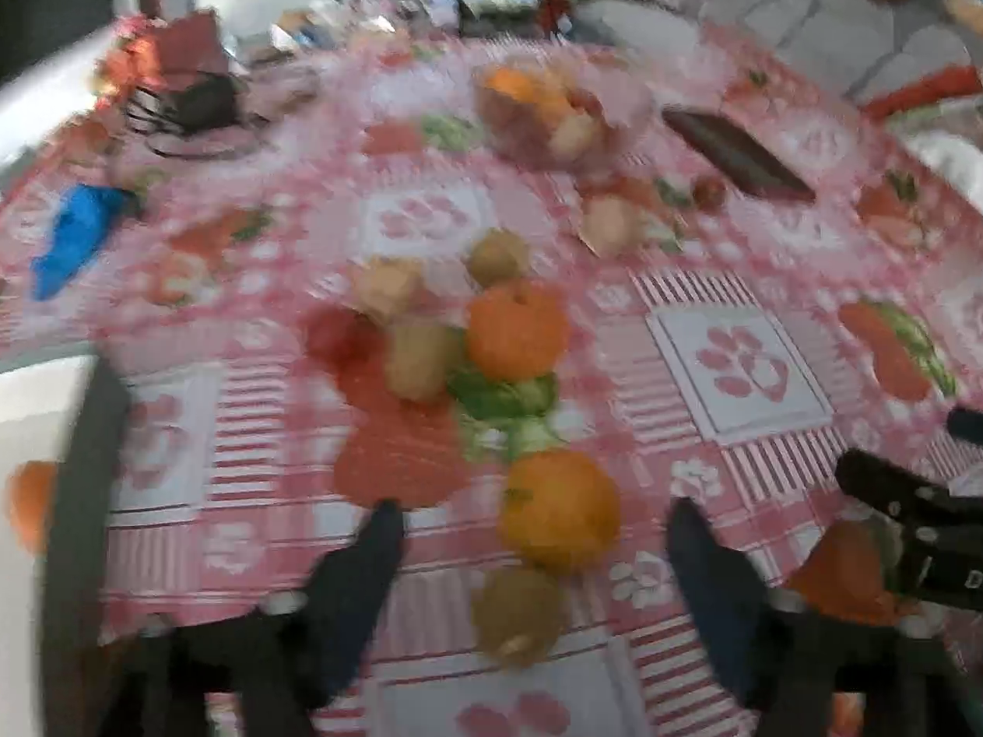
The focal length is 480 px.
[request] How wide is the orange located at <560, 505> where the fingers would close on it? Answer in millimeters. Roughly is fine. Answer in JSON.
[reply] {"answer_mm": 32}
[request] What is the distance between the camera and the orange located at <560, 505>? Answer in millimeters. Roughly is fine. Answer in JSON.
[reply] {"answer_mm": 119}
